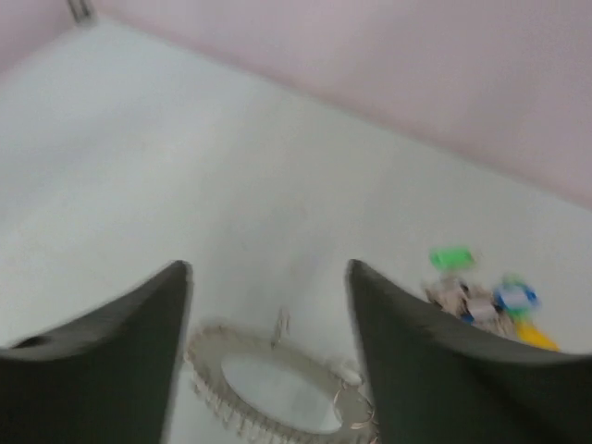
[request] How far from the camera would you say the green-headed key at (450, 258) is (millimeters)?
[reply] Close to 473 millimeters.
[request] How far does the camera sit from the spot at pixel (58, 369) (millimeters)?
[reply] Approximately 56 millimeters.
[request] What is the distance between the spot at pixel (160, 128) and the green-headed key at (450, 258), measured point to point (millimeters)?
[reply] Roughly 424 millimeters.
